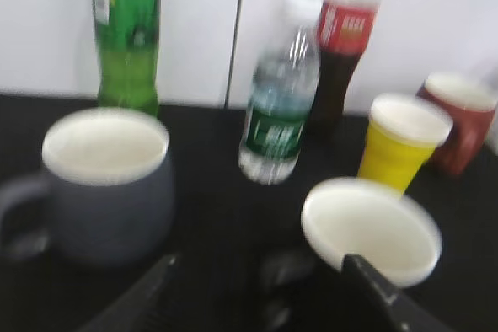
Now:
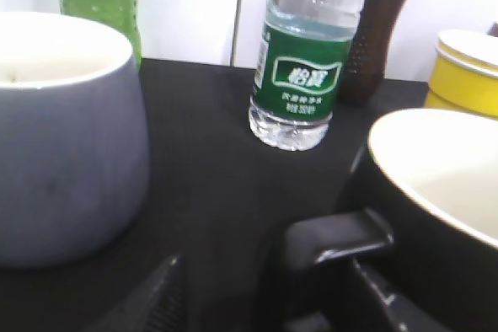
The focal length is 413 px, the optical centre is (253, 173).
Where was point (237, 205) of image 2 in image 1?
[230, 225]
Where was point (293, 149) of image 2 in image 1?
[270, 180]
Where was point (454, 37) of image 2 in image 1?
[385, 101]
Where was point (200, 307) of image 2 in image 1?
[208, 291]
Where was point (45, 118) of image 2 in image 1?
[127, 191]
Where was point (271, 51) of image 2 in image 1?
[254, 115]
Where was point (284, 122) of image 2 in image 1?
[264, 161]
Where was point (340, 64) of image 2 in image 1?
[303, 121]
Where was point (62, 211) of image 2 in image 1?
[131, 237]
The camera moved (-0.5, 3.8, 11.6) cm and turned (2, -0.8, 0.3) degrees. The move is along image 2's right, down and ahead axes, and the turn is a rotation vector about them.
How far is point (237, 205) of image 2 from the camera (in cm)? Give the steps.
Same point in image 1: (230, 225)
Lens distortion: small
Without the rotation = (230, 225) rotated by (-2, 0.8, -0.3) degrees = (236, 240)
Disparity in y = 240 − 205 = 35 px
Pixels from centre = 240 − 173 = 67 px
Depth = (focal length × move down − pixels from centre × move ahead) ÷ disparity = (413 × 3.8 − 67 × 11.6) ÷ 35 = (1569.4 − 777.2) ÷ 35 = 792.2 ÷ 35 = 22.6 cm
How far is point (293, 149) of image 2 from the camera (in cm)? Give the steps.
Same point in image 1: (270, 180)
Lens distortion: small
Without the rotation = (270, 180) rotated by (-2, 0.8, -0.3) degrees = (276, 194)
Disparity in y = 194 − 149 = 45 px
Pixels from centre = 194 − 173 = 21 px
Depth = (focal length × move down − pixels from centre × move ahead) ÷ disparity = (413 × 3.8 − 21 × 11.6) ÷ 45 = (1569.4 − 243.6) ÷ 45 = 1325.8 ÷ 45 = 29.5 cm
